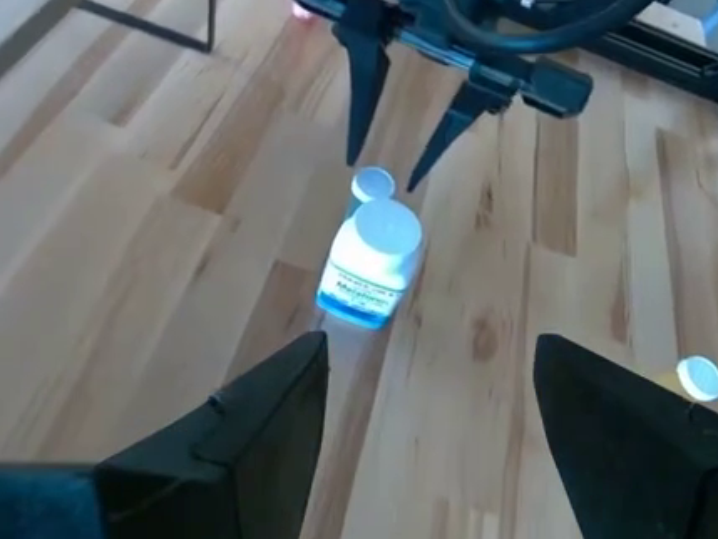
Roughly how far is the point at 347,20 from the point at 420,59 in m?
0.24

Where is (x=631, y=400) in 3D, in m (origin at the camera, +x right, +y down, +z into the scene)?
(0.038, 0.019, 0.074)

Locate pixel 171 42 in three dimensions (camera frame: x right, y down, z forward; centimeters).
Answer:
(-15.3, -18.7, 45.2)

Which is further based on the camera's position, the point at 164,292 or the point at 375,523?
the point at 164,292

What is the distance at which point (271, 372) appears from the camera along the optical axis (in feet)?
0.28

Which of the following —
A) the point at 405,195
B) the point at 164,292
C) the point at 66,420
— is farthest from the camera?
the point at 405,195

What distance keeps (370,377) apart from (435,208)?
0.15 metres

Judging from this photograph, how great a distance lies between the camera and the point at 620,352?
392 millimetres

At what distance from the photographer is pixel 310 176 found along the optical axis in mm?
411

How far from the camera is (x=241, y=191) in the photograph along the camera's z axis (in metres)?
0.39

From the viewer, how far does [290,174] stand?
408 millimetres

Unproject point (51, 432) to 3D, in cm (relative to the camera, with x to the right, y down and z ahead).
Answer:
(-15.7, 8.4, 28.6)

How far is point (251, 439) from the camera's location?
0.06 meters

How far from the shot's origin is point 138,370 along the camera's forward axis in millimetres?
312

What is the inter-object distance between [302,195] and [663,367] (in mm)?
300

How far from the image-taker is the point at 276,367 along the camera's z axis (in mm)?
87

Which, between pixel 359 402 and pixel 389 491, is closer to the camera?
pixel 389 491

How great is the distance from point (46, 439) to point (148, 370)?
0.06 meters

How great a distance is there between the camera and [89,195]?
362 mm

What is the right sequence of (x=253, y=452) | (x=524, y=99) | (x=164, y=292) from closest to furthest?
(x=253, y=452)
(x=524, y=99)
(x=164, y=292)

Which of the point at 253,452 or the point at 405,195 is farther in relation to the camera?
the point at 405,195

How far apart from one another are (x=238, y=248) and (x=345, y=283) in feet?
0.29

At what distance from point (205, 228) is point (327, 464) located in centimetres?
17.3
